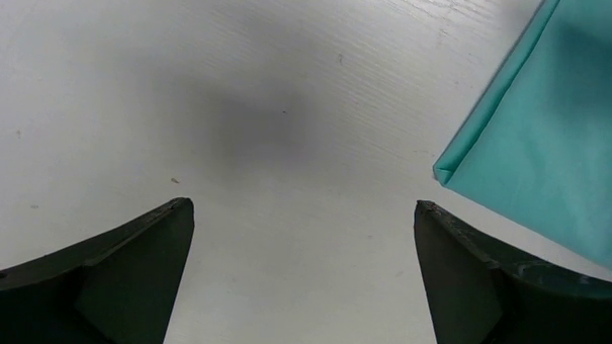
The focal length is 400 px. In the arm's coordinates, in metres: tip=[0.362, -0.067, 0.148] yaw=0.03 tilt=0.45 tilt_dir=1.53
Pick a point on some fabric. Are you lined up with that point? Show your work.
Fabric: at (549, 150)
Going straight down, the gripper lands at: (303, 104)
Offset right in the picture: about 0.168 m
Offset up in the picture: about -0.028 m
Picture right, in the arm's axes = (cos(yaw), sin(yaw)) = (cos(0.03), sin(0.03)) = (1.000, 0.030)
Picture up, in the arm's axes = (-sin(yaw), cos(yaw)) = (-0.030, 1.000)
Move = offset right * picture right + offset up * picture up = 0.168 * (1.000, 0.030) + (-0.028) * (-0.030, 1.000) = (0.169, -0.023) m
New position = tip + move = (0.362, -0.067) + (0.169, -0.023) = (0.531, -0.090) m
Length of the move = sqrt(0.169^2 + (-0.023)^2) = 0.171 m
Lined up (within 0.02 m)? 0.171 >= 0.02, so no
